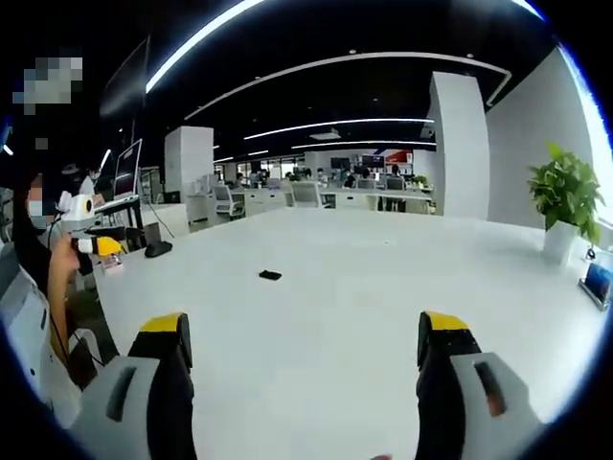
Estimate the true distance between the buckle seen at (271, 276) and the surface at (179, 221).
My estimate is 213.4 cm.
What's the length of the vector from the mouse seen at (158, 248) to the surface at (457, 101)?
roughly 343.8 cm
Which of the mouse seen at (158, 248) or the buckle seen at (271, 276) is the shorter distance from the camera?
Should be the buckle.
What distance separates the surface at (176, 147) from the camera?
That's 399.5 cm.
Find the depth of the surface at (438, 124).
219.4 cm from the camera.
